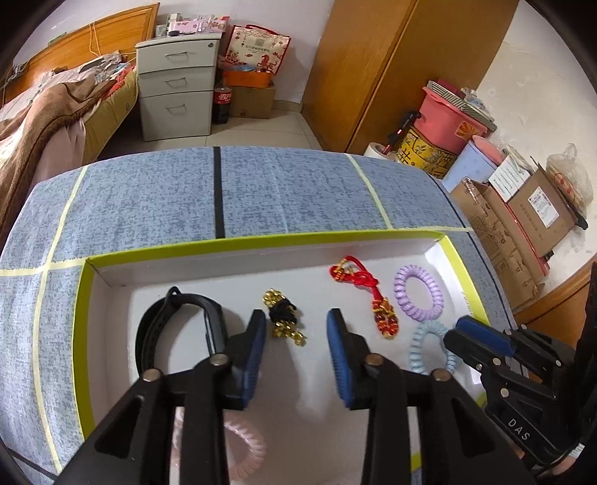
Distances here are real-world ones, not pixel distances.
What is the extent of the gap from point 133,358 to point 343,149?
1095mm

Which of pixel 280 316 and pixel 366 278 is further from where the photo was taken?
pixel 366 278

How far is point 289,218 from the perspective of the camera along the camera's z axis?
18.0 centimetres

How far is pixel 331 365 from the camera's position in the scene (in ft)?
0.41

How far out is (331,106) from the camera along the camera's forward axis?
1.00 m

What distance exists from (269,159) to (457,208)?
0.28 meters

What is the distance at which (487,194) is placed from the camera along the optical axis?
591mm

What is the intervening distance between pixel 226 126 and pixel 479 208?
129.1 centimetres

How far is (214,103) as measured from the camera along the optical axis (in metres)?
1.01

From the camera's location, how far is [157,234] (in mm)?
144

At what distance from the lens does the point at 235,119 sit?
3.957 feet

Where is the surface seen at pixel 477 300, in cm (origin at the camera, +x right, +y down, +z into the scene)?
(15.7, 3.8, 14.9)

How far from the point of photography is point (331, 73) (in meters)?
0.93

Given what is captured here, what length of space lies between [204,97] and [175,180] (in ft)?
3.42

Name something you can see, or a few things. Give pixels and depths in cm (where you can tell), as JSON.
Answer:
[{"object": "black band", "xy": [179, 328]}, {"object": "shallow white tray", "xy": [88, 299]}, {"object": "blue cloth-covered table", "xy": [280, 194], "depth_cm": 19.1}, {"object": "black-and-gold beaded charm", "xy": [284, 317], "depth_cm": 12.5}]

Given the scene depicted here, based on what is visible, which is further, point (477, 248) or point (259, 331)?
point (477, 248)

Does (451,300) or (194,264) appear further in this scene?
(451,300)

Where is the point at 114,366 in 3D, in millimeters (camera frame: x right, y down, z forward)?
(-104, 63, 91)
